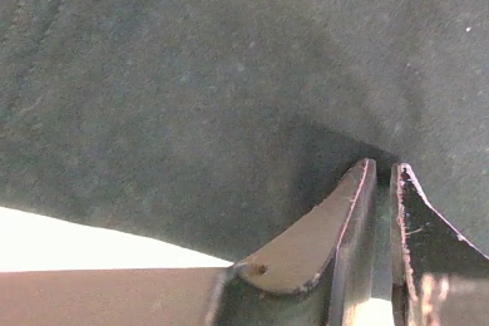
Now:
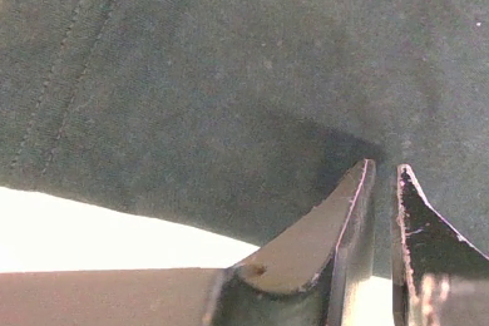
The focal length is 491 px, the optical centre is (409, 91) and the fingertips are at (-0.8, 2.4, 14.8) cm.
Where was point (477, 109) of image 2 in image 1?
[463, 119]
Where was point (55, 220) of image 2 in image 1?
out of view
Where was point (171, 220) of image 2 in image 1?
[131, 232]
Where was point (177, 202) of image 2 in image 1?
[138, 213]
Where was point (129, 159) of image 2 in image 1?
[83, 168]
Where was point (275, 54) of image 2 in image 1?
[247, 56]
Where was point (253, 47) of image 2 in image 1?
[223, 47]
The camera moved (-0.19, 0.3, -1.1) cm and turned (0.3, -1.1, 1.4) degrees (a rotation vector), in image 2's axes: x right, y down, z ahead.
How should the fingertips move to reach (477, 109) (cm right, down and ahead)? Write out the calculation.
In image 1: (463, 119)
Lens distortion: small
Without the rotation = (463, 119) rotated by (-0.3, 1.1, -1.4) degrees = (473, 120)
Disparity in y = 120 - 109 = 11 px
Pixels from centre = 120 - 91 = 29 px
Depth = (focal length * move down - pixels from centre * move ahead) / disparity = (491 * 0.3 - 29 * (-1.1)) / 11 = (147.3 - (-31.9)) / 11 = 179.2 / 11 = 16.3 cm
Right of the camera = (x - centre x) * depth / focal length = (477 - 409) * 16.3 / 491 = 2.3 cm
Down from the camera = (y - centre y) * depth / focal length = (109 - 91) * 16.3 / 491 = 0.6 cm
Offset = (right, down, depth) - fingertips = (2.3, 0.6, 16.3) - (-0.8, 2.4, 14.8) = (3.1, -1.8, 1.5) cm
Between the fingers? no
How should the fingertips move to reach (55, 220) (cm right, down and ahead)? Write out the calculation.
In image 1: out of view, so can't triangulate
Depth by eye ≈ 14.0 cm
Right of the camera ≈ -10.3 cm
Down from the camera ≈ 3.7 cm
Offset = (right, down, depth) - fingertips = (-10.3, 3.7, 14.0) - (-0.8, 2.4, 14.8) = (-9.5, 1.3, -0.8) cm
Between the fingers? no
